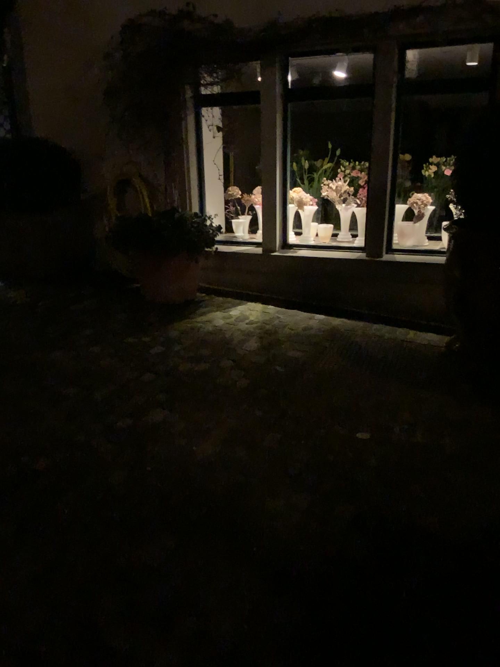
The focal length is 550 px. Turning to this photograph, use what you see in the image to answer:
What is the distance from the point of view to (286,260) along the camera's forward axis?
430 centimetres

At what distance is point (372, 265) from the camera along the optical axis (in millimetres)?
4055

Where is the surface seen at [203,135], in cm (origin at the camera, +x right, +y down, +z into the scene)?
(-33, -137, 397)

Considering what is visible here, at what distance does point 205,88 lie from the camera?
3887mm

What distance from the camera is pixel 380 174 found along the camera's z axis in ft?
12.7

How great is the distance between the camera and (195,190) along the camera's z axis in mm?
4484

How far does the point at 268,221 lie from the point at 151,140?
1.10 m

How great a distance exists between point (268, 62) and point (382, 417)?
2.66 m

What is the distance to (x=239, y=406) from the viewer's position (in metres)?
2.71

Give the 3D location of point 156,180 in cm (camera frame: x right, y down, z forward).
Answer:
(-76, -120, 453)

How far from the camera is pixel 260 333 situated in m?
3.66

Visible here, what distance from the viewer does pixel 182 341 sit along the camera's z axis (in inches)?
137

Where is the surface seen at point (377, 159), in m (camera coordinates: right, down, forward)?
(0.90, -1.17, 3.86)

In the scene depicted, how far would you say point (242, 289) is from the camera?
4.43 m
